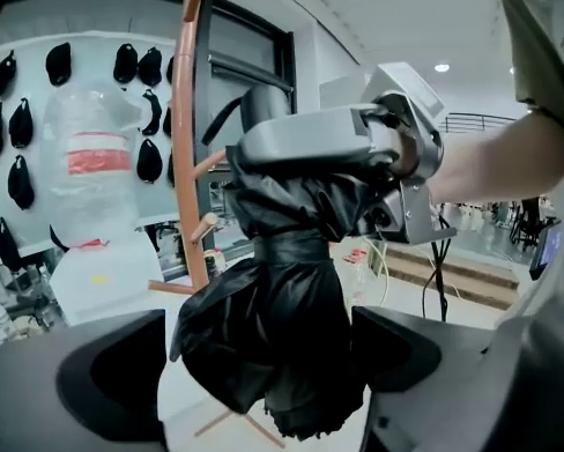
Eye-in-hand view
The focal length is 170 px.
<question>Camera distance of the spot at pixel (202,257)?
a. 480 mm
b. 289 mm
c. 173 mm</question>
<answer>b</answer>
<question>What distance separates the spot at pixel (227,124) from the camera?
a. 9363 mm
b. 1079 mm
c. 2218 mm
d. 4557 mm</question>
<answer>b</answer>
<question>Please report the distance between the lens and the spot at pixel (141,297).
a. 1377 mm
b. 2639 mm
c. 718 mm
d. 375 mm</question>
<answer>d</answer>
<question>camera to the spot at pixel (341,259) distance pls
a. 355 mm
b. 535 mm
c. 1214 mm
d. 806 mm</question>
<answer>c</answer>
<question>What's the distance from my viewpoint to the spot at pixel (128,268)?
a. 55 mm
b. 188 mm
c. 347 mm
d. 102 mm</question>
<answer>c</answer>
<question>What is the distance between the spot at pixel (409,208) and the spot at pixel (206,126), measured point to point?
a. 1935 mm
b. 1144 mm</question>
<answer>b</answer>
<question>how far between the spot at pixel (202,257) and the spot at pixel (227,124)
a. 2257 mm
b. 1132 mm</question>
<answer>b</answer>
